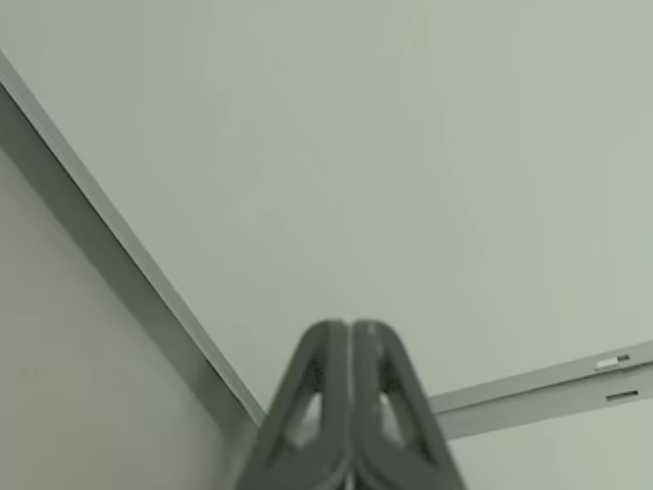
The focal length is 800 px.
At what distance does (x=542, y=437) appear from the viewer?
3.010 ft

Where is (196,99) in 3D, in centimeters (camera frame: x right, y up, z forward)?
(-11.4, 12.8, 71.1)

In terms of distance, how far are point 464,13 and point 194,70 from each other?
23.1cm

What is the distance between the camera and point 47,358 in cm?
74.9

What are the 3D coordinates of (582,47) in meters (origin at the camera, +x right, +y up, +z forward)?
(0.209, 0.159, 0.654)

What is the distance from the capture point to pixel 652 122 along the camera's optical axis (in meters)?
0.685

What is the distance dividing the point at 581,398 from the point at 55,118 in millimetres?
625

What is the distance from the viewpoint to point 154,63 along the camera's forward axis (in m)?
0.695

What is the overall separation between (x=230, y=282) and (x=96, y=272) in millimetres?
153

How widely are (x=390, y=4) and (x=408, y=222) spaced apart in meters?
0.210

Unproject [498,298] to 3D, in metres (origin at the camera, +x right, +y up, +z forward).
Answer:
(0.177, -0.055, 0.809)

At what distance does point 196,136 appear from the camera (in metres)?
0.732

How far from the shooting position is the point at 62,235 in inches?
32.62

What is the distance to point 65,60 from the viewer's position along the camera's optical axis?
70.0cm

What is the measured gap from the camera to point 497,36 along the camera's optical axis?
65.4 cm

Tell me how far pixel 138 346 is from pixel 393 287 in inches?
11.74

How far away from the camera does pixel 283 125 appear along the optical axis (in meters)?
0.719

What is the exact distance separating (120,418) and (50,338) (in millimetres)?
116
